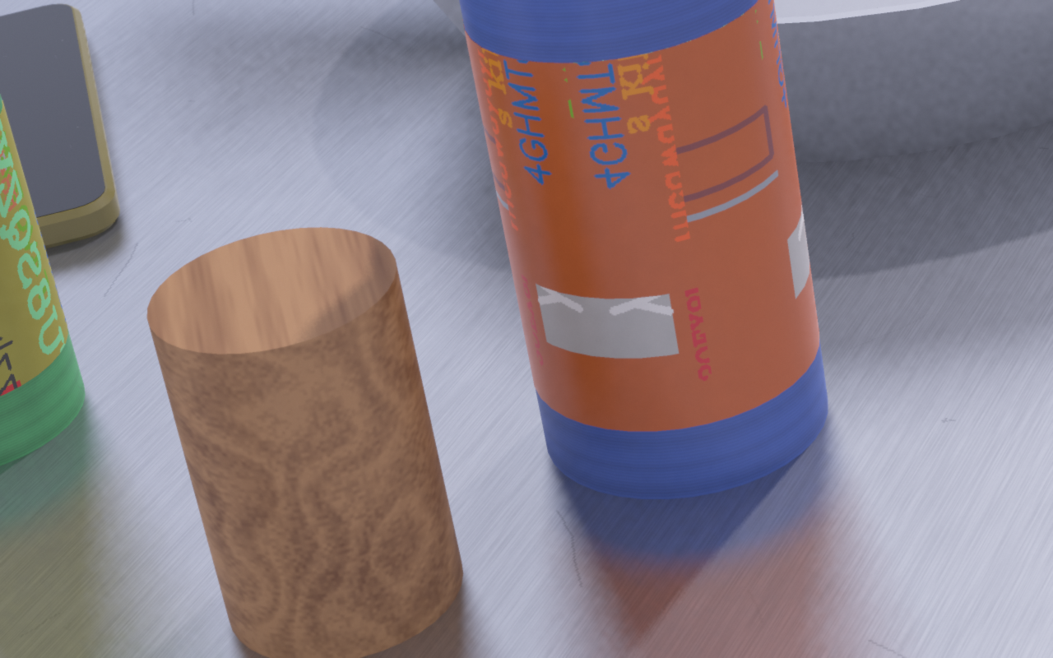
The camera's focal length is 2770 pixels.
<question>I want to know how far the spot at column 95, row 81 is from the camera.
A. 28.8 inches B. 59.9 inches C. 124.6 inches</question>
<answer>A</answer>
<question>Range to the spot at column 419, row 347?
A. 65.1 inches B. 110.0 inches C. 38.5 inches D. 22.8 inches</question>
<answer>D</answer>
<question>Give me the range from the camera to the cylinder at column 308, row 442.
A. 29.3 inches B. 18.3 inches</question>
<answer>B</answer>
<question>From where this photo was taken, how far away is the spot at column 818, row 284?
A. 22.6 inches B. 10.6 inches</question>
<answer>A</answer>
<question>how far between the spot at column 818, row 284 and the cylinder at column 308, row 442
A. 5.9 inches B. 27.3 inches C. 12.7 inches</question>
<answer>A</answer>
